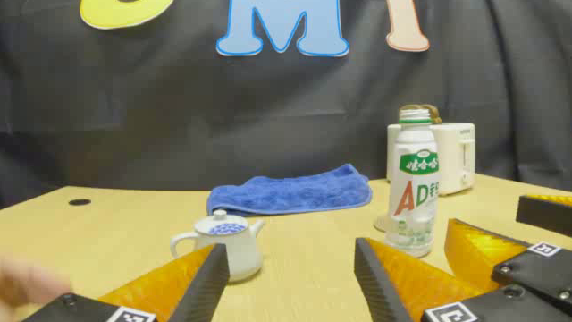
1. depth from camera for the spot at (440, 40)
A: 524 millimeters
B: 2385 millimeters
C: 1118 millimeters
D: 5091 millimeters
A
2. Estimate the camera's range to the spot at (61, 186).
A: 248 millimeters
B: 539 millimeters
B
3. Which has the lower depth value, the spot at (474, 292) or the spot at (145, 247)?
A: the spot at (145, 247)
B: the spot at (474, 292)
B
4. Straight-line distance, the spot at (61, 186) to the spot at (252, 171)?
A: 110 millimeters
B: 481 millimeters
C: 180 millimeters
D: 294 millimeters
B
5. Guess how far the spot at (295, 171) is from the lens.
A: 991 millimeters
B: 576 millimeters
B
